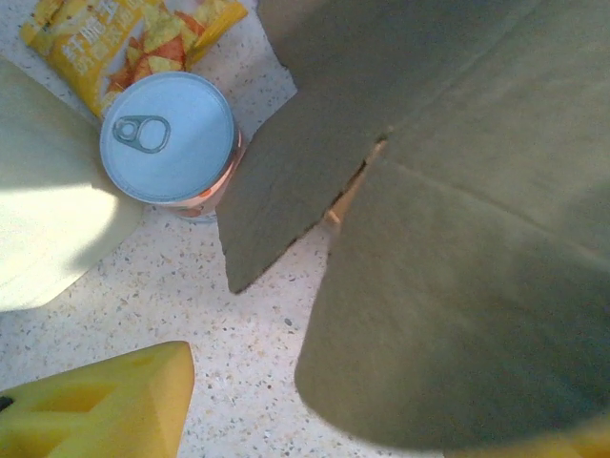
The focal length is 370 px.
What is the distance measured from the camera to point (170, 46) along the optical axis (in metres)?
0.242

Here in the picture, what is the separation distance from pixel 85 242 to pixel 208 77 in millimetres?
144

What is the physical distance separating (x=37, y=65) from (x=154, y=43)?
120mm

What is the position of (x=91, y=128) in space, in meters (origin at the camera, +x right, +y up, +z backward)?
(-0.150, 0.070, -0.258)

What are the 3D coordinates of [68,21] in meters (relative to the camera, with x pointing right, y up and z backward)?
(-0.168, 0.147, -0.260)

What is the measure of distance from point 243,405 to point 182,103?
0.183 m

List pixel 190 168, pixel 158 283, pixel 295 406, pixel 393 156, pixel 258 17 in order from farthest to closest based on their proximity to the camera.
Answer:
pixel 258 17, pixel 158 283, pixel 295 406, pixel 190 168, pixel 393 156

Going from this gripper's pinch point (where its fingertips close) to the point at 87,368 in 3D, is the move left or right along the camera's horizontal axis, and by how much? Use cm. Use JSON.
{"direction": "left", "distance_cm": 4.6}

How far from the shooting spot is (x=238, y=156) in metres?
0.216

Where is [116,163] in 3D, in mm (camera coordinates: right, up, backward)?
(-102, 35, -200)

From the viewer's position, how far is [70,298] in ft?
0.835

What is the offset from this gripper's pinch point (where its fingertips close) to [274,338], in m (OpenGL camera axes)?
(-0.021, -0.035, -0.143)

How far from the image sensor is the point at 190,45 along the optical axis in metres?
0.244

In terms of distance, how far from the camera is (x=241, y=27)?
27.8 cm

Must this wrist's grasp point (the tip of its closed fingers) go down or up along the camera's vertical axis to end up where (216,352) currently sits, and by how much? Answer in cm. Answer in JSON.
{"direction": "down", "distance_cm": 4.5}

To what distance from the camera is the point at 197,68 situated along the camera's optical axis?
275mm

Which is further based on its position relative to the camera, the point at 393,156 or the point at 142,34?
the point at 142,34

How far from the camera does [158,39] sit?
242 millimetres

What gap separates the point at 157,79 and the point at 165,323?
0.151 meters

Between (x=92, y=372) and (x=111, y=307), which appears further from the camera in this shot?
(x=111, y=307)

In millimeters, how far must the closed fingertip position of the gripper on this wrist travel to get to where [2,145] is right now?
151

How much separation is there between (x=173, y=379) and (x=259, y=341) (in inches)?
6.20

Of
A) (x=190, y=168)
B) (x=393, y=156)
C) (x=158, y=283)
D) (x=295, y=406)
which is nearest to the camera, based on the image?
(x=393, y=156)

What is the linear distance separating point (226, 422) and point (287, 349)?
0.058 metres

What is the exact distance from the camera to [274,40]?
0.891 ft

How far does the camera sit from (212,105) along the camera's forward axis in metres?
0.200

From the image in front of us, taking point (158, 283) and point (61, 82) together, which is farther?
point (61, 82)
